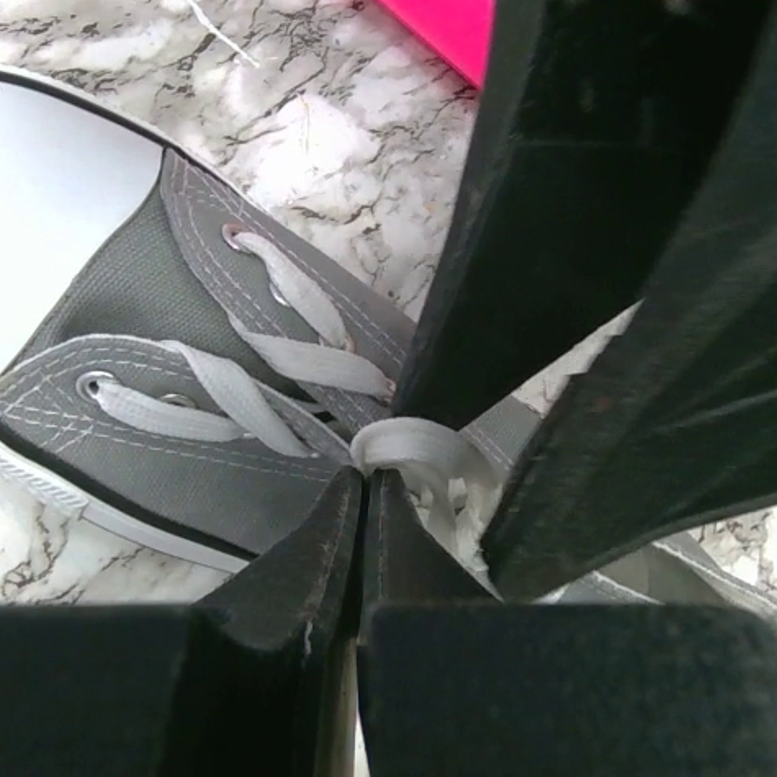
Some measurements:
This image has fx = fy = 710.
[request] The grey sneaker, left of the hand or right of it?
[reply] left
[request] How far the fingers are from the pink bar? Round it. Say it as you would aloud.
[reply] sixteen centimetres
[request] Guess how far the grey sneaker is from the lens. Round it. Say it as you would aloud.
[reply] fifteen centimetres
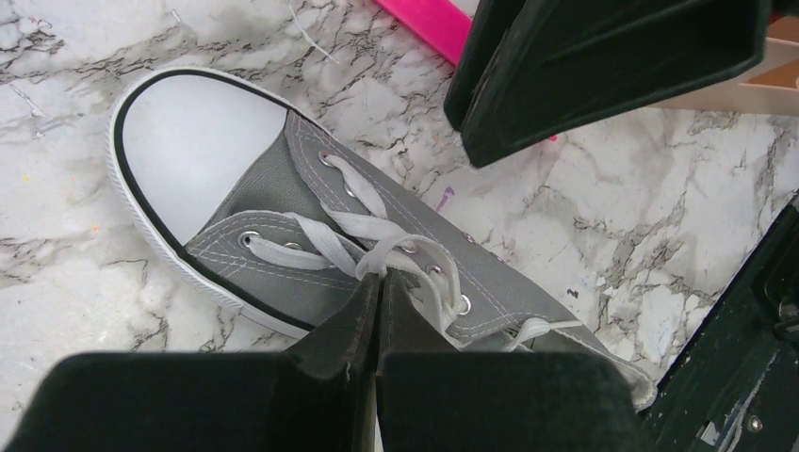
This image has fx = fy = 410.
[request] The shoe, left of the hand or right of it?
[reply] left
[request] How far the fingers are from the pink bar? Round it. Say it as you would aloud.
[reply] seventeen centimetres
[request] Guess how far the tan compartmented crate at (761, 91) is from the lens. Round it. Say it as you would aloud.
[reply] thirty-two centimetres
